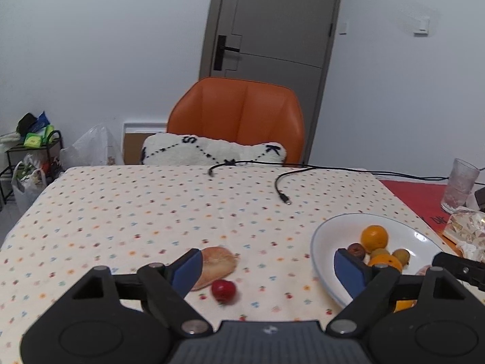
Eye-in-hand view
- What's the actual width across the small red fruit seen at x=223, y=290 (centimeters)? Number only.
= 2.5
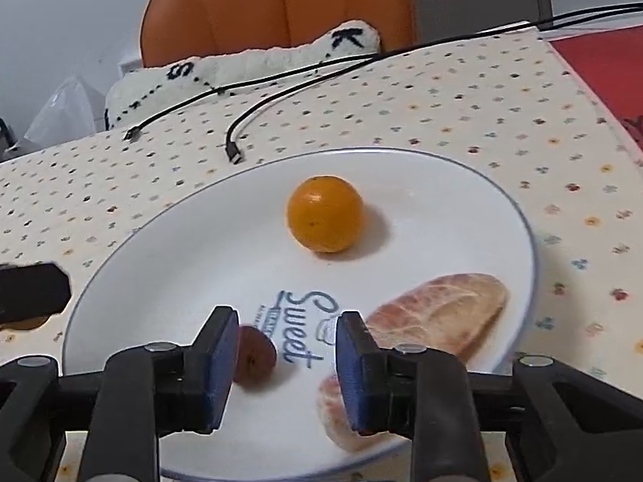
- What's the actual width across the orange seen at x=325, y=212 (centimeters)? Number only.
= 3.9
